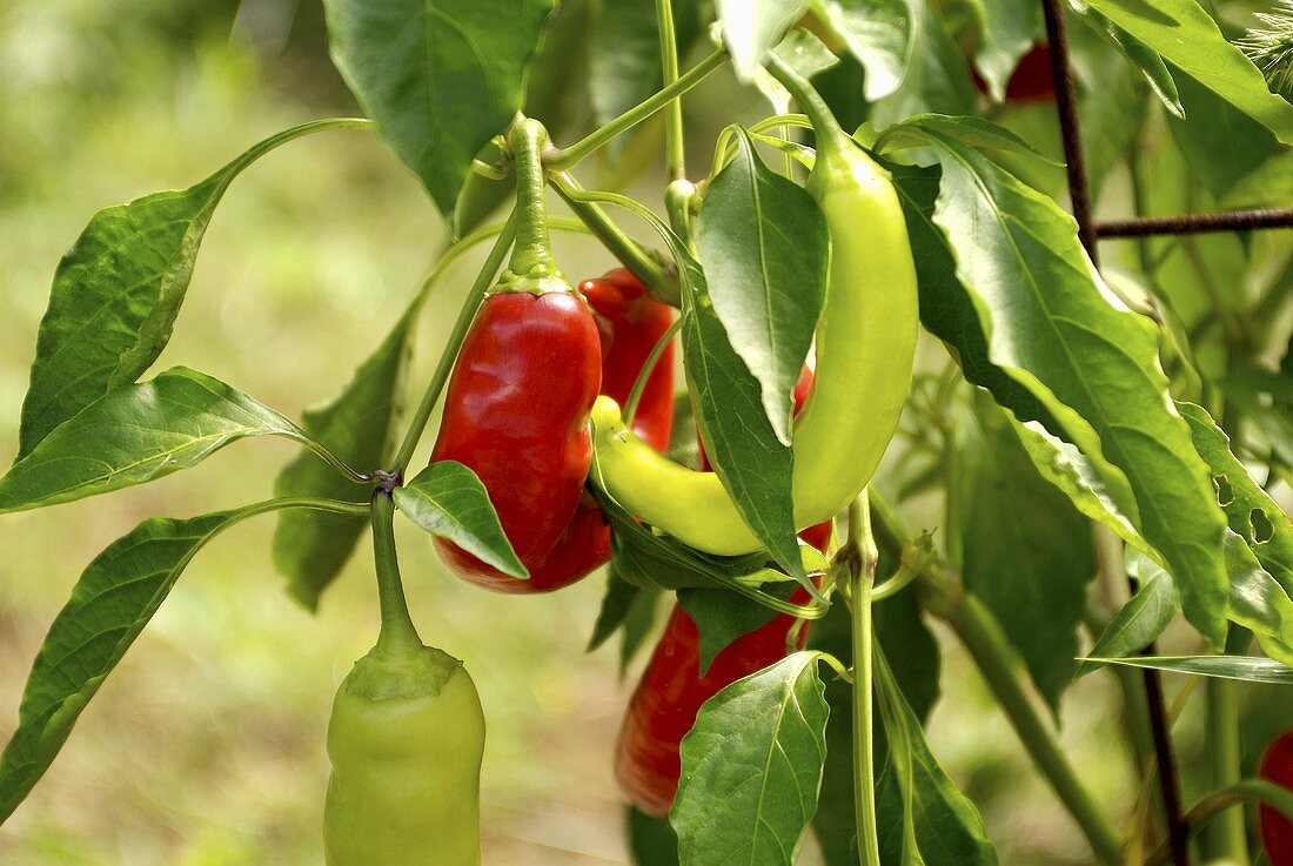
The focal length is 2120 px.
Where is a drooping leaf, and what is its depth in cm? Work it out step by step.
Pixel: (1078, 362)
Opposite edges: (919, 121), (1223, 633)
Size in pixels = √((1223 - 919)² + (633 - 121)²) = 595 px
True size ≈ 13.7 cm
Depth = focal length × true size / size in pixels = 2120 × 13.7 / 595 = 48.8 cm
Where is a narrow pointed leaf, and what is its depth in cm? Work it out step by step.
Pixel: (765, 272)
Opposite edges: (739, 127), (789, 442)
Size in pixels = √((789 - 739)² + (442 - 127)²) = 319 px
True size ≈ 7.3 cm
Depth = focal length × true size / size in pixels = 2120 × 7.3 / 319 = 48.5 cm
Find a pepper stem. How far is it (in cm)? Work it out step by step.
Pixel: (390, 582)
Opposite edges: (379, 488), (400, 655)
Size in pixels = √((400 - 379)² + (655 - 488)²) = 168 px
True size ≈ 4.3 cm
Depth = focal length × true size / size in pixels = 2120 × 4.3 / 168 = 54.3 cm
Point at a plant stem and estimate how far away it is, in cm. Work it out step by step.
Pixel: (455, 343)
Opposite edges: (396, 472), (515, 214)
Size in pixels = √((515 - 396)² + (472 - 214)²) = 284 px
True size ≈ 7.6 cm
Depth = focal length × true size / size in pixels = 2120 × 7.6 / 284 = 56.7 cm
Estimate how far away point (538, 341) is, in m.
0.555
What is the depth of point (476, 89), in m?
0.471
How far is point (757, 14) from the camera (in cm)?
45.4
